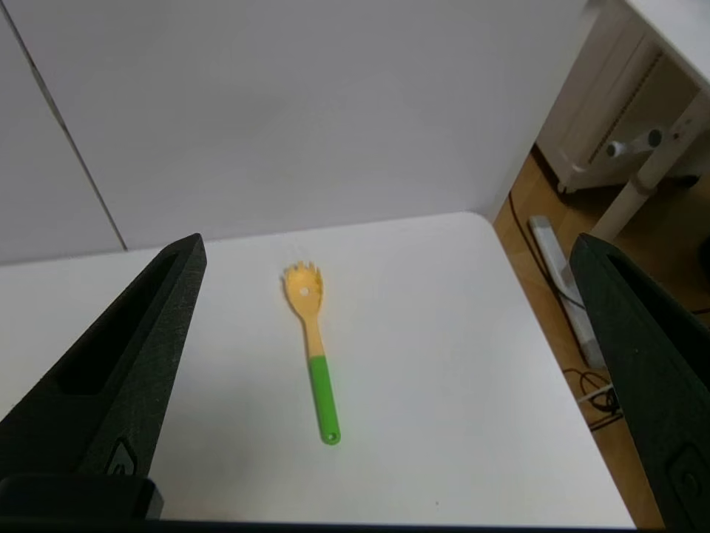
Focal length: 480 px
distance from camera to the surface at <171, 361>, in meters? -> Somewhere near 0.097 m.
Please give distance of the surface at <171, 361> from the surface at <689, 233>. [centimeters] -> They're about 190.8 cm apart.
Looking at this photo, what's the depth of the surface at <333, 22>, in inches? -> About 13.1 in from the camera.
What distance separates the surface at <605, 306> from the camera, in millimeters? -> Maybe 101 mm.
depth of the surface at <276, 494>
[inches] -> The depth is 14.6 in.
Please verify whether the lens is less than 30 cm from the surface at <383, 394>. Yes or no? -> No
